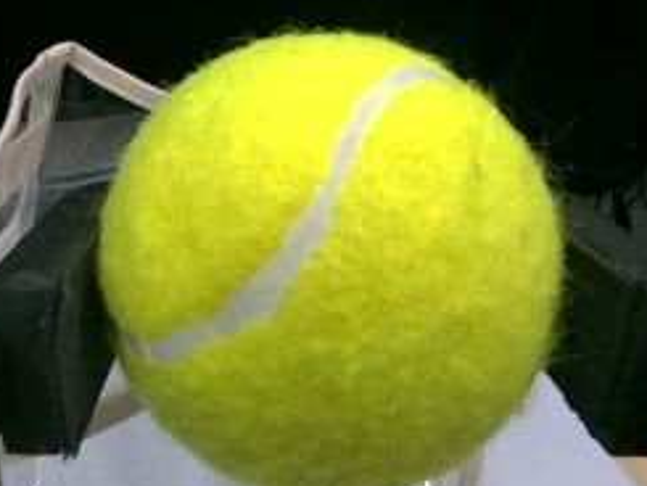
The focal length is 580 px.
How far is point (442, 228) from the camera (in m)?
0.061
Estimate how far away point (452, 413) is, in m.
0.065
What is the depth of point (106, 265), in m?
0.076
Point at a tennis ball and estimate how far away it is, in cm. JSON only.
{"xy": [331, 228], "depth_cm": 6.0}
